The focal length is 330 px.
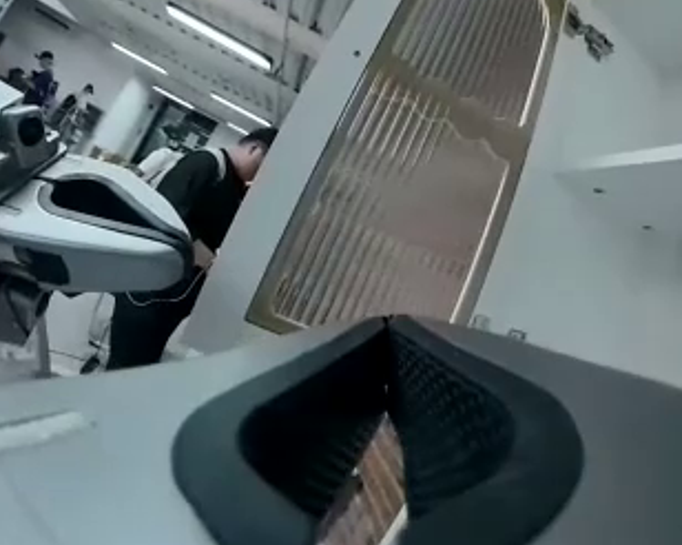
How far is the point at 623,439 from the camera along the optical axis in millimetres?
48

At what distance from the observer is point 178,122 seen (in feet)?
14.304

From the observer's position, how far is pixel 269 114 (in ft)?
14.413

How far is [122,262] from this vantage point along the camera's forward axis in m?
0.150

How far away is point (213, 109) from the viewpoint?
442.3cm

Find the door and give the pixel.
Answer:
(419,153)

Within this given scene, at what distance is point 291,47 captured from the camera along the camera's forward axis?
2.896m

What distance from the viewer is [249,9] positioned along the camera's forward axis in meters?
2.515

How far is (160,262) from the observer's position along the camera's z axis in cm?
16.0
